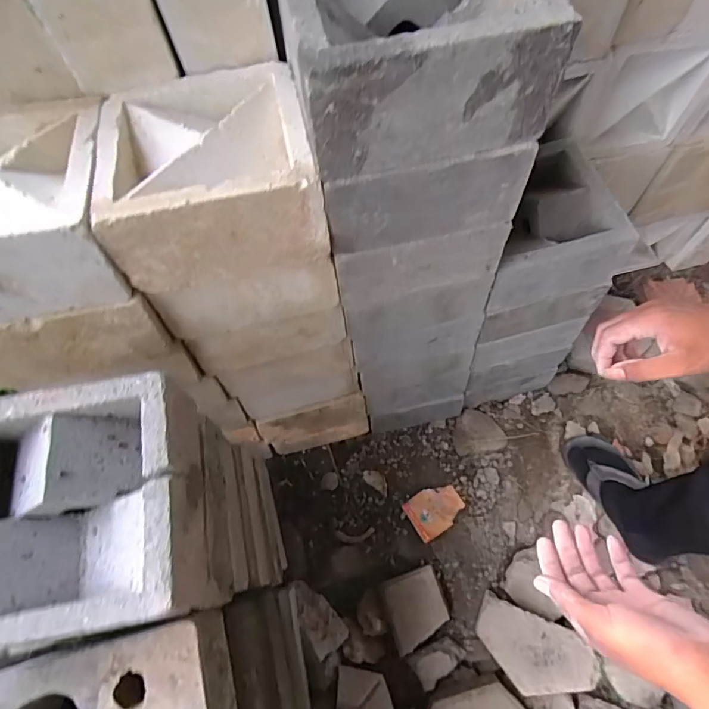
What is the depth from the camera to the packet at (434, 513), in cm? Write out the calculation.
Opposite edges: (412, 525), (458, 494)
Physical size across the view ≈ 11.4 cm
Size in pixels = sqrt((458 - 412)^2 + (525 - 494)^2) = 55 px
Focal length ≈ 470 px
Distance from the camera = focal length * physical size / size in pixels = 470 * 11.4 / 55 = 97.4 cm
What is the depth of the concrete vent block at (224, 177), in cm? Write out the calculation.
Opposite edges: (90, 223), (319, 177)
Physical size across the view ≈ 23.7 cm
Size in pixels = sqrt((319 - 90)^2 + (223 - 177)^2) = 234 px
Distance from the camera = focal length * physical size / size in pixels = 470 * 23.7 / 234 = 47.6 cm
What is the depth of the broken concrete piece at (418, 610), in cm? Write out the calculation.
Opposite edges: (397, 576), (423, 643)
Physical size across the view ≈ 12.8 cm
Size in pixels = sqrt((423 - 397)^2 + (643 - 576)^2) = 72 px
Distance from the camera = focal length * physical size / size in pixels = 470 * 12.8 / 72 = 83.6 cm
